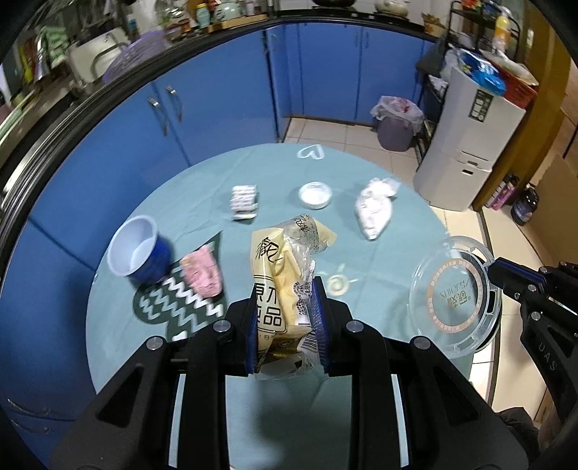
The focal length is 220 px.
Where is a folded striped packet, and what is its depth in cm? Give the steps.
Location: (245, 202)
Opposite edges: (243, 185), (244, 220)
Span in the image = sqrt((244 - 243)**2 + (220 - 185)**2) = 35 px
Actual span ~ 4.7 cm
Depth = focal length * actual span / span in the image = 220 * 4.7 / 35 = 29.5 cm
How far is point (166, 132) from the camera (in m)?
0.44
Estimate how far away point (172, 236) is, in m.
0.29
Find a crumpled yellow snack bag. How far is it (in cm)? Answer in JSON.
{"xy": [278, 267], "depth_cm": 10.0}
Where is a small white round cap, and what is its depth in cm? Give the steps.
Location: (315, 194)
Opposite edges: (298, 195), (332, 195)
Span in the image = 332 - 298 = 34 px
Actual span ~ 4.5 cm
Depth = focal length * actual span / span in the image = 220 * 4.5 / 34 = 29.1 cm
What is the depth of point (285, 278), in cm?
10.1
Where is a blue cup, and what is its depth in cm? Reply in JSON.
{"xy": [139, 251], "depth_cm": 27.1}
